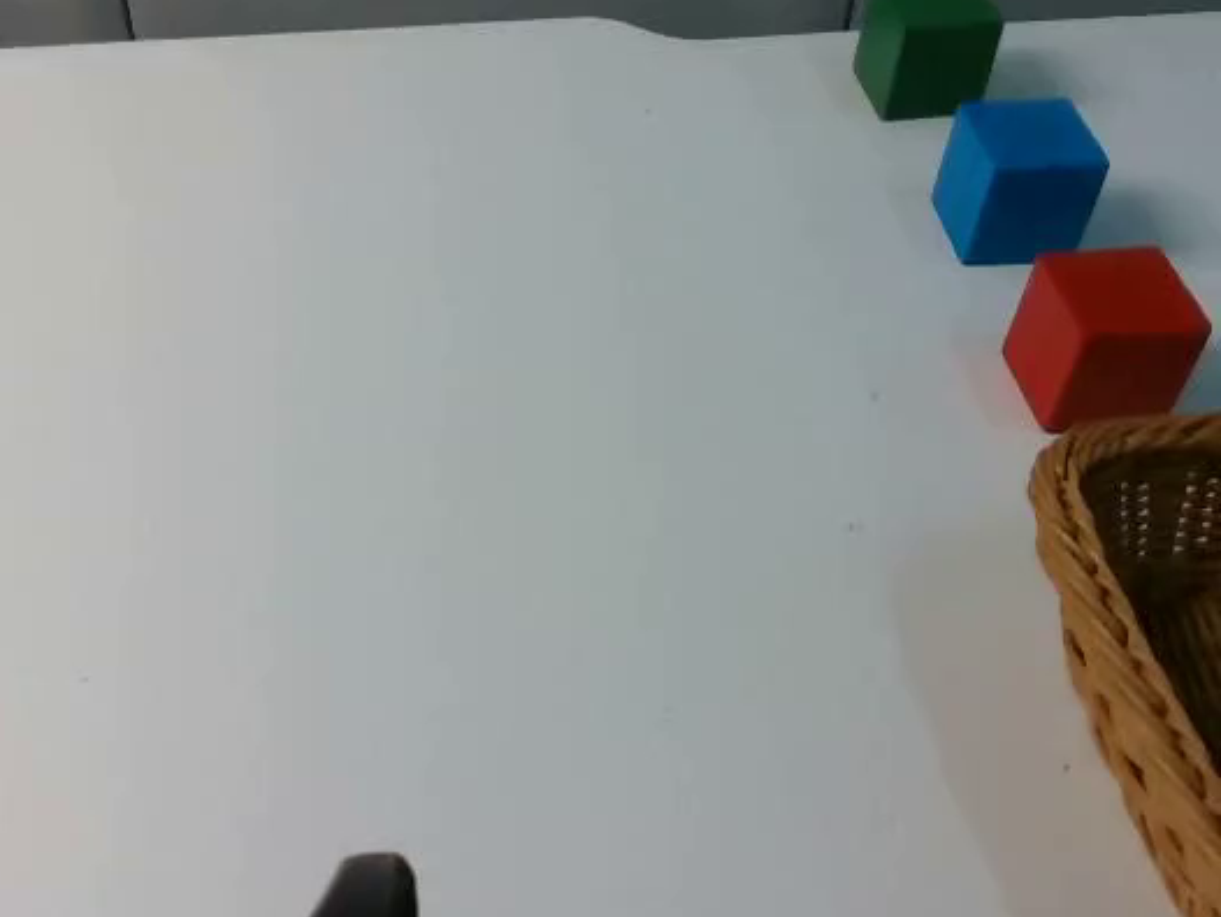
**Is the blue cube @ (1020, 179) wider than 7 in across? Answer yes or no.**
no

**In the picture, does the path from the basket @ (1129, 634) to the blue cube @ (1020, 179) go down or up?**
up

